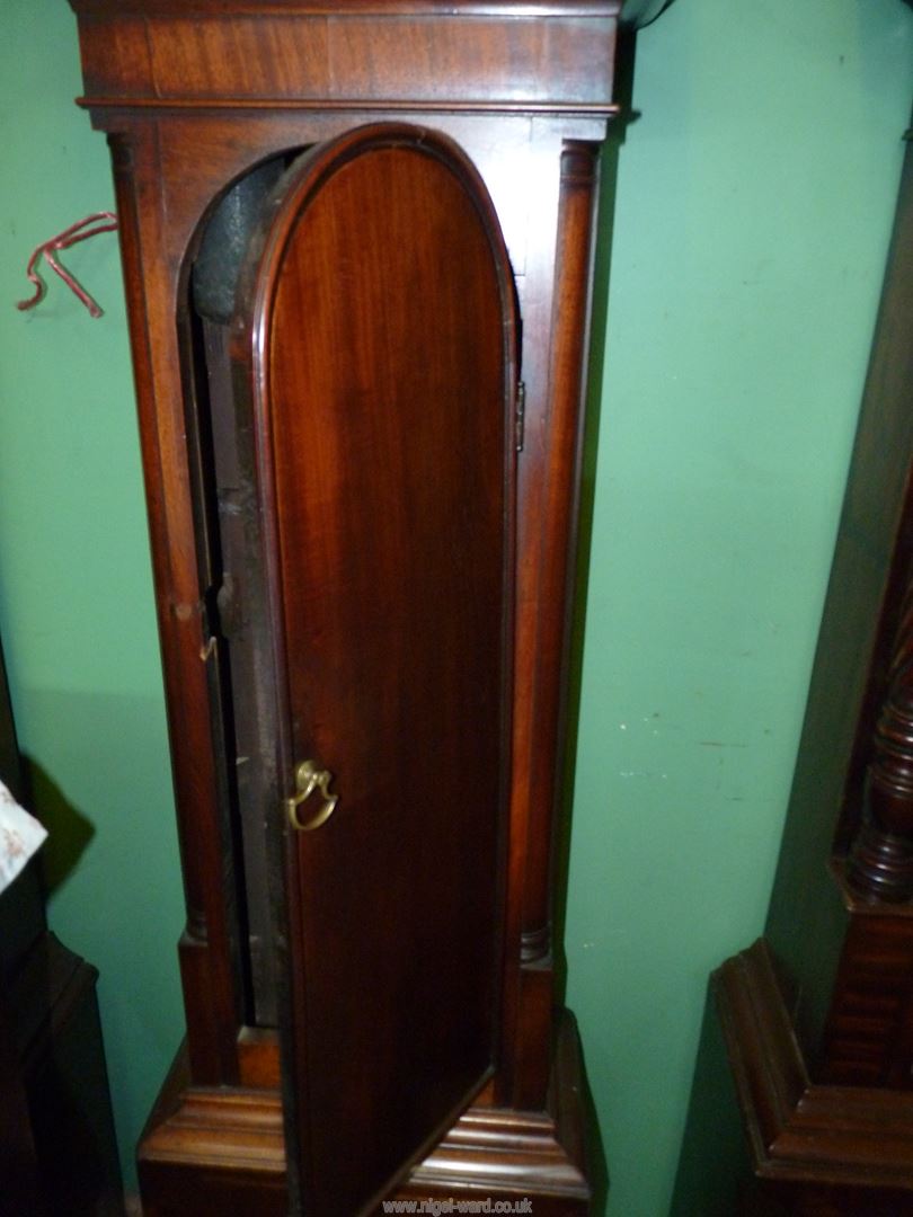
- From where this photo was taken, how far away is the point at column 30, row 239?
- 1.38 meters
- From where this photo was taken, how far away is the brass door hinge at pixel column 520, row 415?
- 1.17 meters
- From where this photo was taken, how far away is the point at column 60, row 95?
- 1.33 meters
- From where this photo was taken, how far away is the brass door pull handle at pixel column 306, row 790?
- 1.06 meters
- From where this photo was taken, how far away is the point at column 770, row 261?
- 1.34 meters
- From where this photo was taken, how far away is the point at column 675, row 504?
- 1.43 meters
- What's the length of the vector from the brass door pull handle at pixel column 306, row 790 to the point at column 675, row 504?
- 0.57 meters
